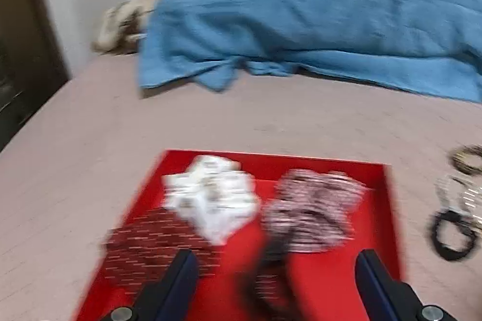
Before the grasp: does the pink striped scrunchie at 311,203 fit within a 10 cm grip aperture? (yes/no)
yes
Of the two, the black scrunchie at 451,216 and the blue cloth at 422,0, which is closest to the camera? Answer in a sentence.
The nearer to the camera, of the black scrunchie at 451,216 and the blue cloth at 422,0, is the black scrunchie.
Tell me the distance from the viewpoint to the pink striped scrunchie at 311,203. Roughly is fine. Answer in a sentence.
The depth of the pink striped scrunchie at 311,203 is 0.25 m.
